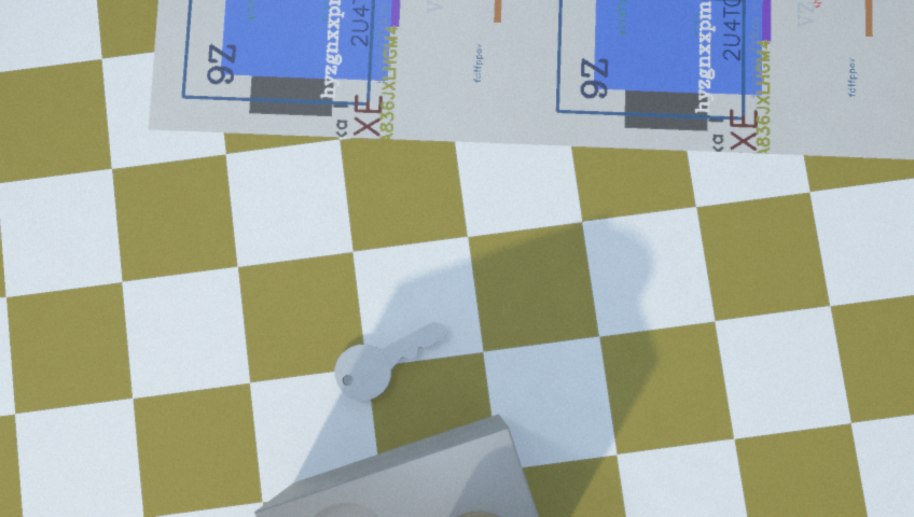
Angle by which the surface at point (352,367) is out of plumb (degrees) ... 90 degrees
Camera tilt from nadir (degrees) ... 6 degrees
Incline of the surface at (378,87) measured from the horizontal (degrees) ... 0 degrees
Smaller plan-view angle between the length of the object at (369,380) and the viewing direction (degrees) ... 54 degrees
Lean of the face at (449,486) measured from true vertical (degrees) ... 90 degrees
